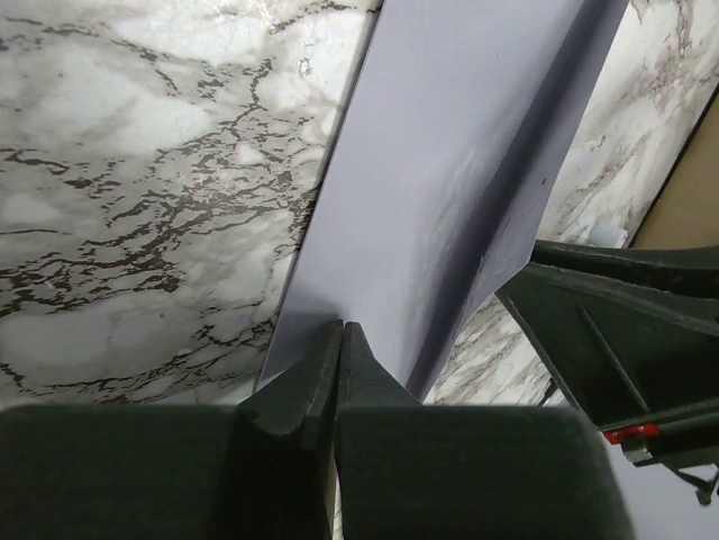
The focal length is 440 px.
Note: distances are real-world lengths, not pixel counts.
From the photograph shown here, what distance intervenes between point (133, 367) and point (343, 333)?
0.056 m

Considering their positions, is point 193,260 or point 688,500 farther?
point 688,500

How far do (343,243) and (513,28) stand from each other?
88 millimetres

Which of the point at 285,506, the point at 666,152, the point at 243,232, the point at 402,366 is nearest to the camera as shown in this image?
the point at 285,506

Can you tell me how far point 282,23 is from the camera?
0.088 meters

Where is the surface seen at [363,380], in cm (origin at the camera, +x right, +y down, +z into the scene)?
(0.0, 2.2, 9.2)

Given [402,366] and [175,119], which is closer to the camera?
[175,119]

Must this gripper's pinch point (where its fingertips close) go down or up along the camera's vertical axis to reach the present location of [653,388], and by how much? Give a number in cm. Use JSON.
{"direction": "down", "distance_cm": 2.5}

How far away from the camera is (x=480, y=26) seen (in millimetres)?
128

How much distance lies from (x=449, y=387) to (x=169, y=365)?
0.202 m

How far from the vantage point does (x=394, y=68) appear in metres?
0.114

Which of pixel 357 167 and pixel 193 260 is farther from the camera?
pixel 357 167

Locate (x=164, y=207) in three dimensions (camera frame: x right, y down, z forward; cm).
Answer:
(-4.1, -1.4, 8.9)

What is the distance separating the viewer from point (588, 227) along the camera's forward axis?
32.4cm

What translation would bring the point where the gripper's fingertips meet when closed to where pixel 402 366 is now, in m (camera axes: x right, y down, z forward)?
(0.025, 0.023, 0.053)

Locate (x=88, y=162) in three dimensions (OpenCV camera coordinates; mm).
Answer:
(-48, -20, 76)

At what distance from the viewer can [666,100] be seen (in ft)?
1.019

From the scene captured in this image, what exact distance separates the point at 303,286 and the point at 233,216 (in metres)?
0.035

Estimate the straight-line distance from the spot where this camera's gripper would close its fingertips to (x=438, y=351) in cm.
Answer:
7.8

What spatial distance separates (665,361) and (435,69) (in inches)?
5.34

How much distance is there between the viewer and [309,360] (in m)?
0.106

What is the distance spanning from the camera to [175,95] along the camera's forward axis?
0.080 m

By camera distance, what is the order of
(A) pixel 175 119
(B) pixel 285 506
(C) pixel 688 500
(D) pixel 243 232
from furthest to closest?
(C) pixel 688 500 → (D) pixel 243 232 → (A) pixel 175 119 → (B) pixel 285 506

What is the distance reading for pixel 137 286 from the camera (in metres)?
0.094

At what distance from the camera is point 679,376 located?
0.536ft

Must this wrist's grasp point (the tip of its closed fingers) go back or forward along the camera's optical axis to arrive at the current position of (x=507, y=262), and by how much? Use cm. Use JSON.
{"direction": "forward", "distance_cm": 2.9}
